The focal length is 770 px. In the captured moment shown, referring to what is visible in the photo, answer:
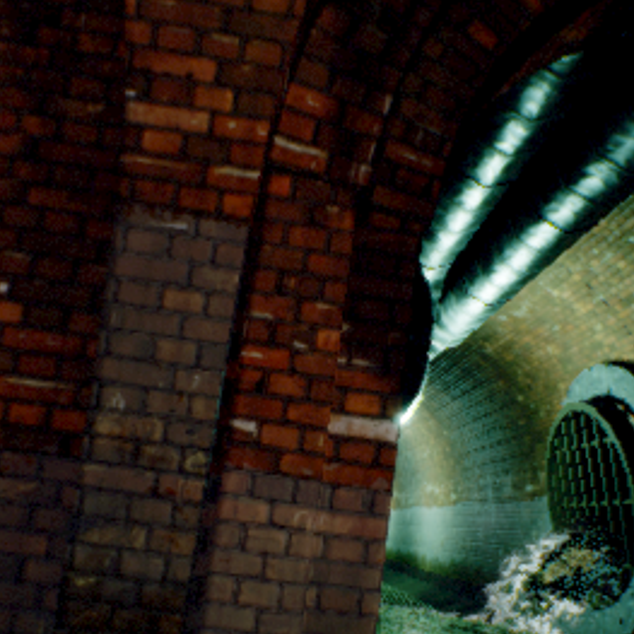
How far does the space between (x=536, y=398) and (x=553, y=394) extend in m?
0.65

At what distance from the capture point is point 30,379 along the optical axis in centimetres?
283

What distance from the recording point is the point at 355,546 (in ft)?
9.22

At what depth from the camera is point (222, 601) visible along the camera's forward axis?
2.58 metres

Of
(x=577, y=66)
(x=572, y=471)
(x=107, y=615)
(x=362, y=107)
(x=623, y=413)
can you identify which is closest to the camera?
(x=107, y=615)

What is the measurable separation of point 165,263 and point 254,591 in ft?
3.92

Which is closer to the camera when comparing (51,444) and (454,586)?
(51,444)

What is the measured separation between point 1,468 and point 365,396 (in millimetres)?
1368

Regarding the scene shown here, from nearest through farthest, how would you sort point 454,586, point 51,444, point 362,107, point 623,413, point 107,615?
point 107,615 → point 51,444 → point 362,107 → point 623,413 → point 454,586

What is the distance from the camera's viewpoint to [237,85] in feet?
9.58

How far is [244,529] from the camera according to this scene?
265cm

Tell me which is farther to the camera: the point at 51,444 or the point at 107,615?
the point at 51,444

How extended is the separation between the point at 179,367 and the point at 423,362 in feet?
20.5

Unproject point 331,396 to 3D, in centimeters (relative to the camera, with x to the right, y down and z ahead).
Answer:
(5, 31, 280)

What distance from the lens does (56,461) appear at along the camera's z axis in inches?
109

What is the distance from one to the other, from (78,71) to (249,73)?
73cm

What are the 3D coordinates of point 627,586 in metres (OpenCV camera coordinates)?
(3.44, 3.01, 8.17)

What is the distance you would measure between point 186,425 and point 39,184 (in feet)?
3.69

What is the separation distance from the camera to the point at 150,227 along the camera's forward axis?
280cm

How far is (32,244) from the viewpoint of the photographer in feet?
9.73

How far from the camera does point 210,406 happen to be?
2663 mm

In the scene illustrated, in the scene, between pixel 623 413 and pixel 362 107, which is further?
pixel 623 413

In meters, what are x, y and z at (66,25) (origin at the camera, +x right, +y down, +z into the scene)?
(-0.98, -1.11, 3.21)
